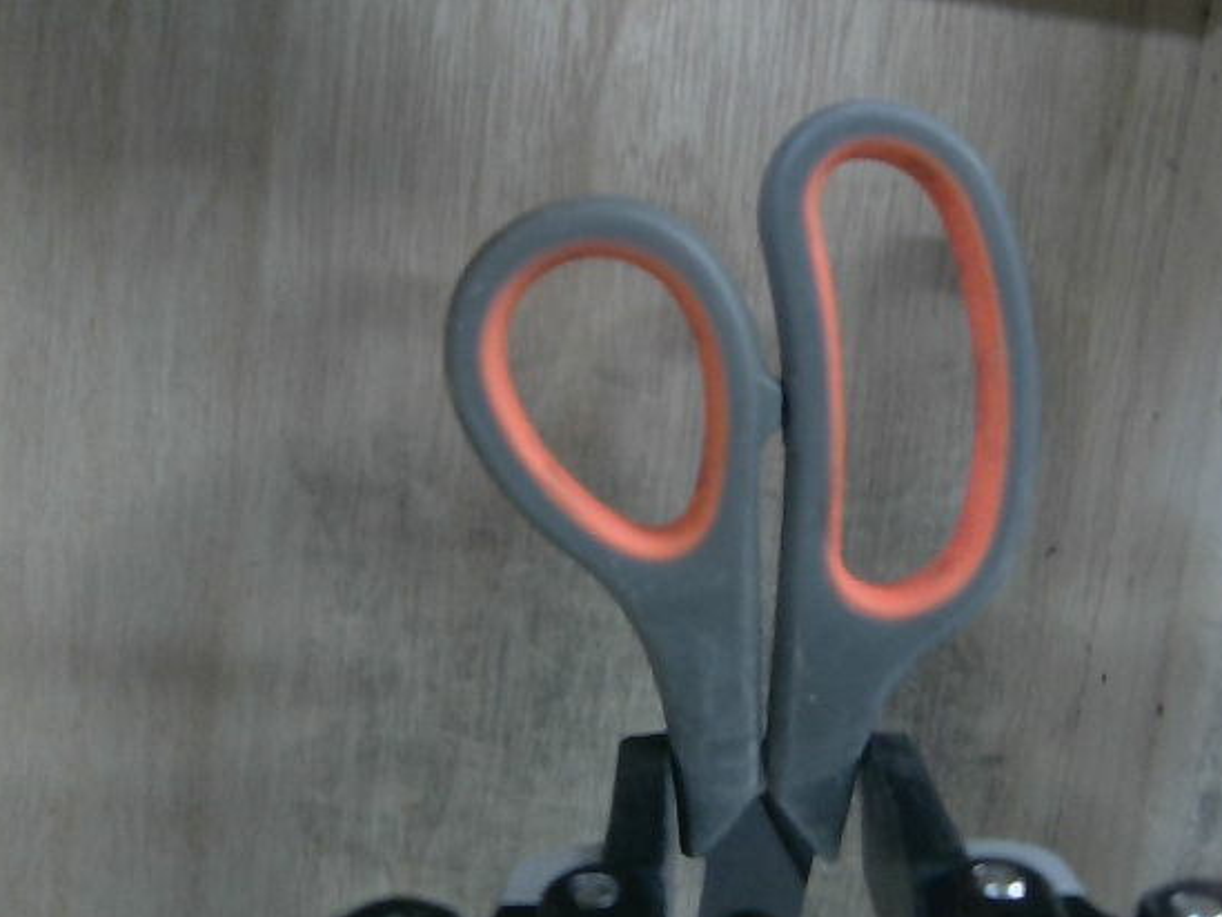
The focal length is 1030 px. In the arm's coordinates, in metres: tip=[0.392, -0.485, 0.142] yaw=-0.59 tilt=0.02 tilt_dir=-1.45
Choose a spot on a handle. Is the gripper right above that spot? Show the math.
Handle: pixel (682, 579)
Spot straight below the gripper: (766, 800)
Gap right in the image: about -0.013 m
Gap up in the image: about 0.042 m
Image right, in the arm's axes = (cos(yaw), sin(yaw)) = (cos(-0.59), sin(-0.59)) = (0.831, -0.556)
Image up, in the arm's axes = (-sin(yaw), cos(yaw)) = (0.556, 0.831)
Move = gap right * image right + gap up * image up = -0.013 * (0.831, -0.556) + 0.042 * (0.556, 0.831) = (0.013, 0.042) m
New position = tip + move = (0.392, -0.485) + (0.013, 0.042) = (0.405, -0.443) m
Distance to move = sqrt(0.013^2 + 0.042^2) = 0.044 m
Lined up (within 0.02 m)? 0.044 >= 0.02, so no
